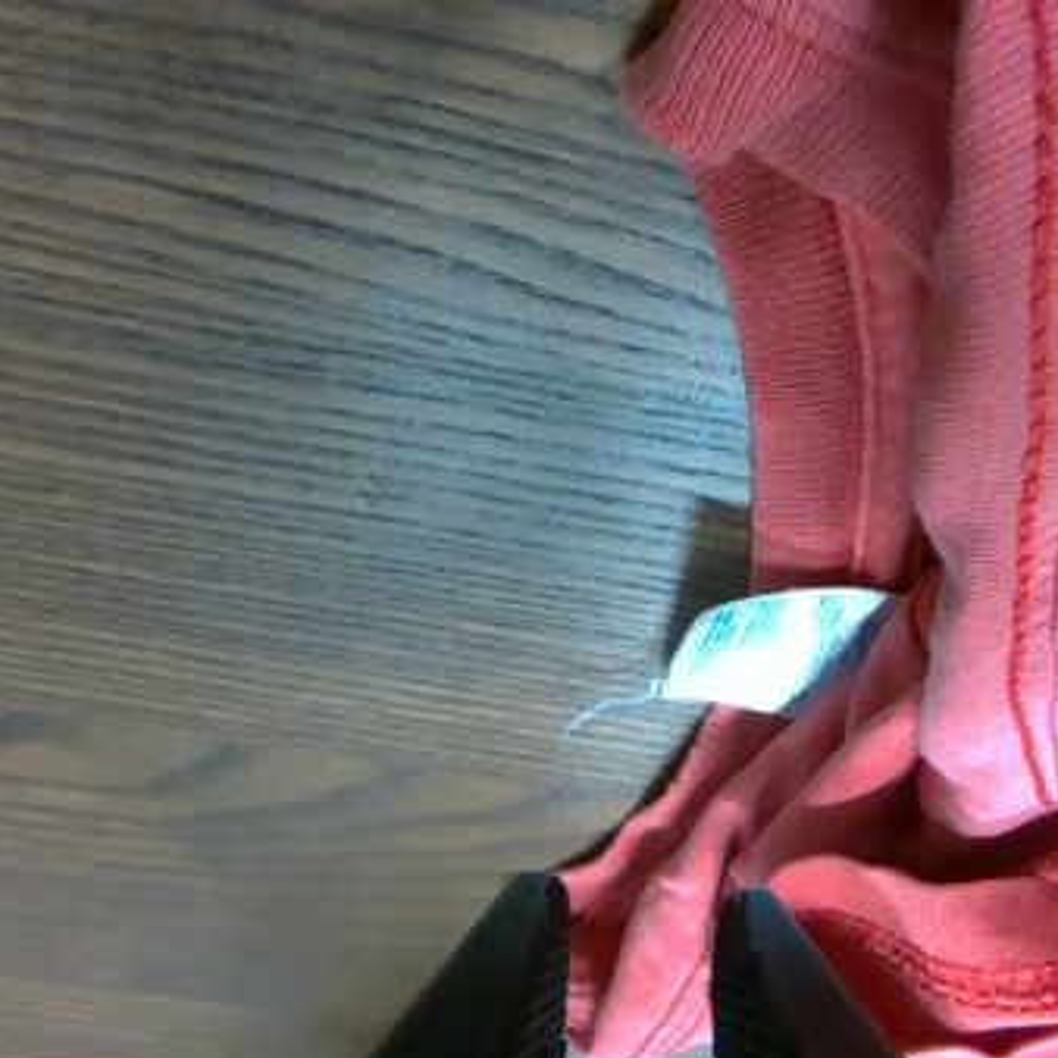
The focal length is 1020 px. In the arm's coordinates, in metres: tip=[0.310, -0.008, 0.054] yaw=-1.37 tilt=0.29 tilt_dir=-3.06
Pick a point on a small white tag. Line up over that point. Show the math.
Small white tag: pixel (774, 643)
Where the gripper would land: (660, 501)
Offset right in the image ≈ 0.018 m
Offset up in the image ≈ -0.023 m
Image right, in the arm's axes = (cos(yaw), sin(yaw)) = (cos(-1.37), sin(-1.37)) = (0.199, -0.980)
Image up, in the arm's axes = (-sin(yaw), cos(yaw)) = (0.980, 0.199)
Move = offset right · image right + offset up · image up = 0.018 · (0.199, -0.980) + (-0.023) · (0.980, 0.199) = (-0.019, -0.022) m
New position = tip + move = (0.310, -0.008) + (-0.019, -0.022) = (0.291, -0.030) m
Length of the move = √((-0.019)² + (-0.022)²) = 0.029 m
Lined up already (within 0.02 m)? 0.029 ≥ 0.02, so no
